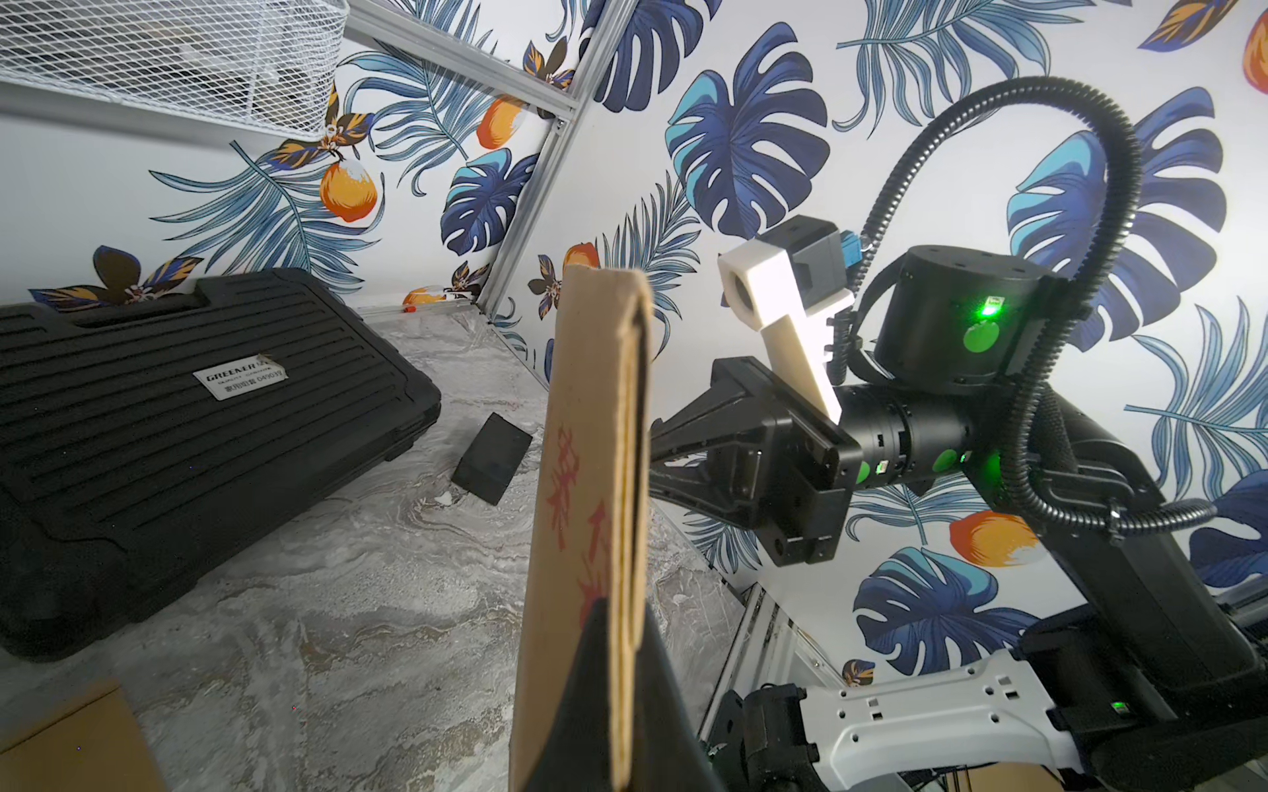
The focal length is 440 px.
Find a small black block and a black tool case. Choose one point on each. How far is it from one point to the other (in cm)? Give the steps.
Small black block: at (499, 447), depth ≈ 62.0 cm
Black tool case: at (147, 476), depth ≈ 34.4 cm
Gap in the image plane ≈ 19.7 cm
Depth gap = 62.0 - 34.4 = 27.6 cm
Distance = sqrt(gap in the image plane^2 + depth gap^2) = sqrt(19.7^2 + 27.6^2) = 33.9 cm
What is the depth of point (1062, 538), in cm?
24.7
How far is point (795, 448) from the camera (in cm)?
22.7
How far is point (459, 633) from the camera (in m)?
0.46
